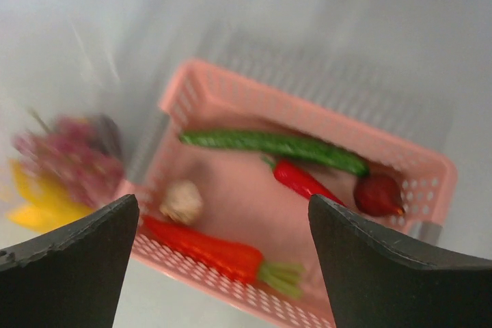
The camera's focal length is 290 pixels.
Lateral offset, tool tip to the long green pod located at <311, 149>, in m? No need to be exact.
0.10 right
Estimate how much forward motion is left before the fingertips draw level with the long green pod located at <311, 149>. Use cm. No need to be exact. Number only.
15
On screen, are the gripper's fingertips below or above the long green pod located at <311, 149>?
below
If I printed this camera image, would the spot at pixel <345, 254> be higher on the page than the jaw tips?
no
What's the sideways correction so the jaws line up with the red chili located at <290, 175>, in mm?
78 right
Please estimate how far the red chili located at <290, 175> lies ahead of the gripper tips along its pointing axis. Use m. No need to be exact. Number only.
0.12
